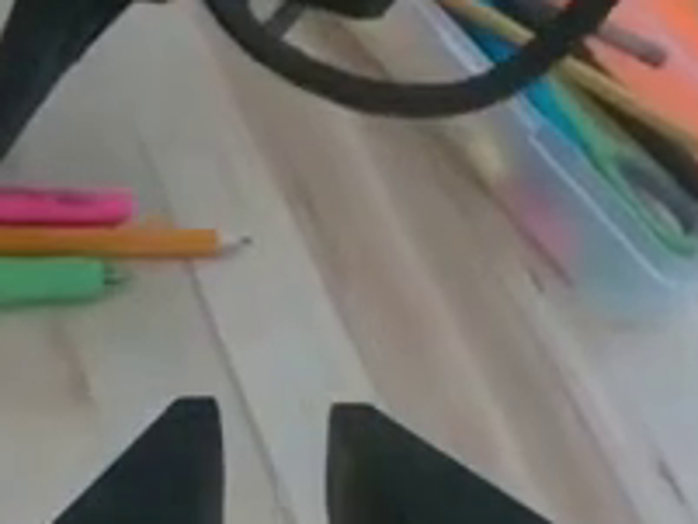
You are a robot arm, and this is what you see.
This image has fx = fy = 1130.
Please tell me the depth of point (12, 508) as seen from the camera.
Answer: 0.237 metres
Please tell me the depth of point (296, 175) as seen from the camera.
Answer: 0.363 metres
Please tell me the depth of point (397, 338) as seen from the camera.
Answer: 0.342 metres
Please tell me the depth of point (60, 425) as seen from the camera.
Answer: 0.257 metres
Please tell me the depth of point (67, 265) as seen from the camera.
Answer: 0.274 metres
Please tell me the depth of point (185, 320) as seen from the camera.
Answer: 0.299 metres
